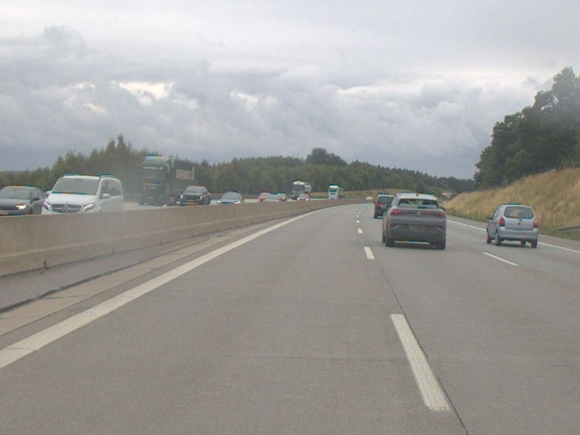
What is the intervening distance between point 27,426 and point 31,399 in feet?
2.34

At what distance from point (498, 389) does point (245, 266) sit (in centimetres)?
1329

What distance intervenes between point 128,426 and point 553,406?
313 cm

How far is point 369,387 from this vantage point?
27.8 feet

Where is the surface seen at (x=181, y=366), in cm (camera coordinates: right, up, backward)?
(-94, -123, -927)

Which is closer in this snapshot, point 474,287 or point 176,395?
point 176,395

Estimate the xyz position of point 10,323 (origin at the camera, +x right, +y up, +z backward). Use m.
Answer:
(-3.17, -1.14, -12.23)

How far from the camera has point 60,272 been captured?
19225 mm

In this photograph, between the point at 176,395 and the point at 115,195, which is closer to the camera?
the point at 176,395

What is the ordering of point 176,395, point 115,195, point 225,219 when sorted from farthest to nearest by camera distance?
point 225,219 → point 115,195 → point 176,395

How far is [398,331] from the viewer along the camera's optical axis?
1197cm

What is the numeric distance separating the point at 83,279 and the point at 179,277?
1.58m

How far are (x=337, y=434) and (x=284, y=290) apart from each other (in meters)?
9.72

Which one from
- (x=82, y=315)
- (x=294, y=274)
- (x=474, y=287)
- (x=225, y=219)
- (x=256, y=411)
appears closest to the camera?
(x=256, y=411)

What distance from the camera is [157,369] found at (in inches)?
356

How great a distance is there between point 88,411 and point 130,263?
48.2ft

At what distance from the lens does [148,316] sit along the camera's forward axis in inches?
502

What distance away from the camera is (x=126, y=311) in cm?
1317

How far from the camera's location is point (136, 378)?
865 cm

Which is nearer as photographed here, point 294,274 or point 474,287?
point 474,287

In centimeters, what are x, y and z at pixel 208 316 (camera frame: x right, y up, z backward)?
(-98, -115, -1295)

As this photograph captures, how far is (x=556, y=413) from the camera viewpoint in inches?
296

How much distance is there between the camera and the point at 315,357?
991 centimetres
